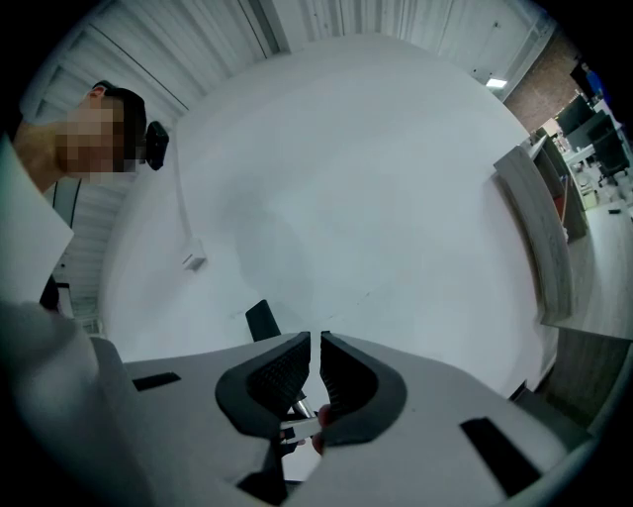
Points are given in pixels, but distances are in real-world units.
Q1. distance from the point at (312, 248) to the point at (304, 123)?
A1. Roughly 0.483 m in a straight line.

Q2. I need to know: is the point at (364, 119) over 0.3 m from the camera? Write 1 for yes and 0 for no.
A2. 1

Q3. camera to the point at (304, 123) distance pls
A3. I'd say 0.452 m.

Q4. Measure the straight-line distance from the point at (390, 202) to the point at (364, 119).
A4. ~0.351 m

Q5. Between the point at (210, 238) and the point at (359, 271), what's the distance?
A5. I'd say 0.503 m.

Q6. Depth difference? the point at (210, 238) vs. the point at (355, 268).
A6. Approximately 0.092 m.

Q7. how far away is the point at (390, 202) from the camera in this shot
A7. 0.370 m.

